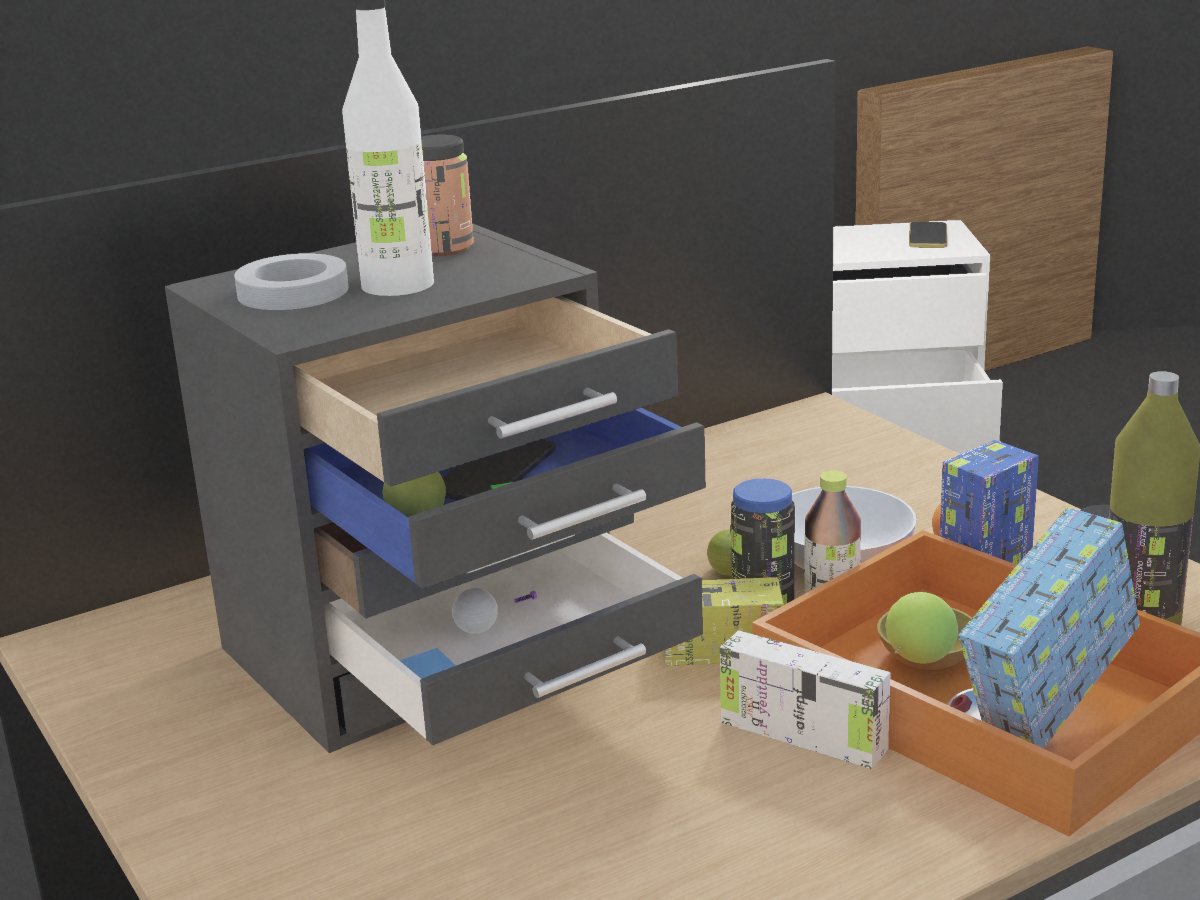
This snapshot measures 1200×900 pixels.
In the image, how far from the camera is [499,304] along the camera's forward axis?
5.550 ft

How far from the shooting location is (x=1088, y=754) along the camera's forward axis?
1.548 meters

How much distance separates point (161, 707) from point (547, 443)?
1.731 ft

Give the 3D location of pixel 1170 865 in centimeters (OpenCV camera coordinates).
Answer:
(45.6, 33.2, 133.0)

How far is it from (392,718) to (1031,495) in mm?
791

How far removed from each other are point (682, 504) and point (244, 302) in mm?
760

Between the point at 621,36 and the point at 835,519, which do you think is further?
the point at 621,36

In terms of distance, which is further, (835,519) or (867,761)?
(835,519)

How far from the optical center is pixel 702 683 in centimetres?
183.3

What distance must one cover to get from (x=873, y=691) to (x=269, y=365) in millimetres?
666

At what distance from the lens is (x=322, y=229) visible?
6.733 feet

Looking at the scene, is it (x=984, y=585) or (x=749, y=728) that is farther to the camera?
(x=984, y=585)

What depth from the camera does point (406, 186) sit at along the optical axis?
5.484 feet

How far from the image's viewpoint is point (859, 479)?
2297mm

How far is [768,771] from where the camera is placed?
167.5 cm

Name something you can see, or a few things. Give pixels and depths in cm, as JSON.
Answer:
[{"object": "bottle", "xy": [1157, 497], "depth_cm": 177.7}]

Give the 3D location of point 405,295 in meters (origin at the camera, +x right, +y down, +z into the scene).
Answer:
(-0.200, -0.159, 1.709)

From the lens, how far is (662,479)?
1614 mm
